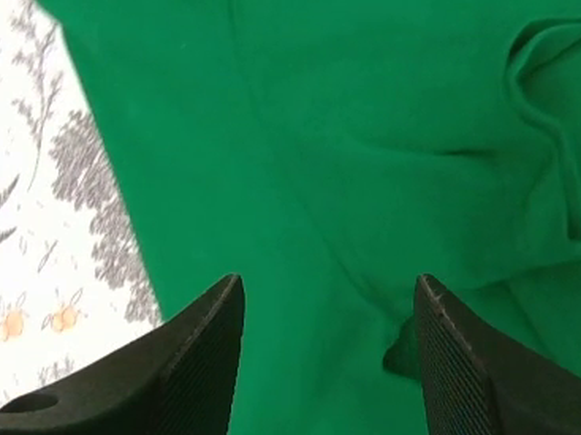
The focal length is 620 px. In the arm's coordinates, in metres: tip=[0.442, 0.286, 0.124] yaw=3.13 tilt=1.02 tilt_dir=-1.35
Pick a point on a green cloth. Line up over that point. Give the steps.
Green cloth: pixel (412, 56)
Spot straight below the gripper: (419, 283)
Gap right in the image ≈ 0.001 m
Gap up in the image ≈ 0.088 m
Image right, in the arm's axes = (cos(yaw), sin(yaw)) = (cos(3.13), sin(3.13)) = (-1.000, 0.012)
Image up, in the arm's axes = (-sin(yaw), cos(yaw)) = (-0.012, -1.000)
Move = gap right · image right + gap up · image up = 0.001 · (-1.000, 0.012) + 0.088 · (-0.012, -1.000) = (-0.002, -0.088) m
Goal = tip + move = (0.442, 0.286) + (-0.002, -0.088) = (0.440, 0.198) m
Length of the move = √((-0.002)² + (-0.088)²) = 0.088 m
Lined up before moving (within 0.02 m)? 0.088 ≥ 0.02, so no
